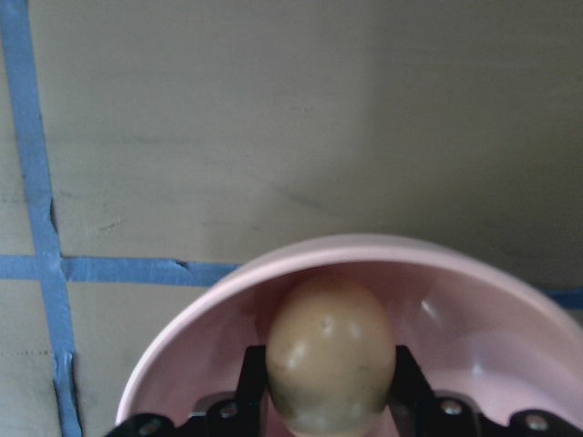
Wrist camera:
Input: Judging from the image, how far is the small tan egg at <330, 350> from point <165, 418> (inches)? Answer in JSON.
Output: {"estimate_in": 1.9}
Input: Please compare the small tan egg at <330, 350> and point <79, 378> and say which is nearer to the camera. Answer in JSON.
Output: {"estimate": "small tan egg at <330, 350>"}
Input: Measure point <397, 405> to point <121, 275>, straight line. (Unit: inches) Answer in JSON.
Output: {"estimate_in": 4.2}
